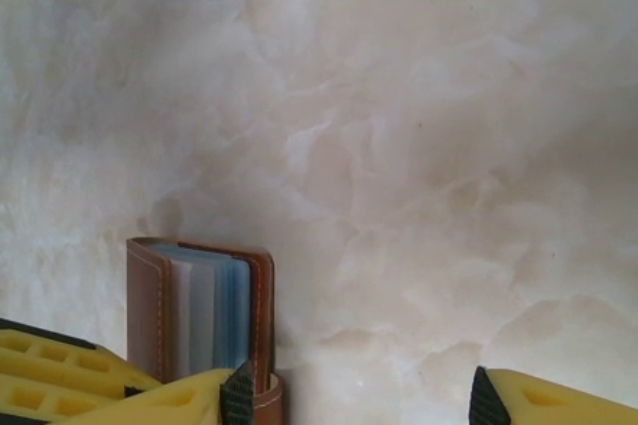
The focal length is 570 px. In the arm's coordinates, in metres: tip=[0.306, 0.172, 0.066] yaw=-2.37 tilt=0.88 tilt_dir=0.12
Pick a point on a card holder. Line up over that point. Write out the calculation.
Card holder: at (152, 317)
Going straight down, the gripper lands at: (523, 337)
Error right in the image ≈ -0.127 m
Error up in the image ≈ -0.007 m (measured in the arm's xy plane; from this camera angle, the point appears above the landing spot)
Image right, in the arm's axes = (cos(yaw), sin(yaw)) = (cos(-2.37), sin(-2.37)) = (-0.717, -0.697)
Image up, in the arm's axes = (-sin(yaw), cos(yaw)) = (0.697, -0.717)
Move = error right * image right + error up * image up = -0.127 * (-0.717, -0.697) + (-0.007) * (0.697, -0.717) = (0.086, 0.094) m
New position = tip + move = (0.306, 0.172) + (0.086, 0.094) = (0.392, 0.266) m
Length of the move = sqrt(0.086^2 + 0.094^2) = 0.127 m
Already lined up (within 0.02 m)? 0.127 >= 0.02, so no
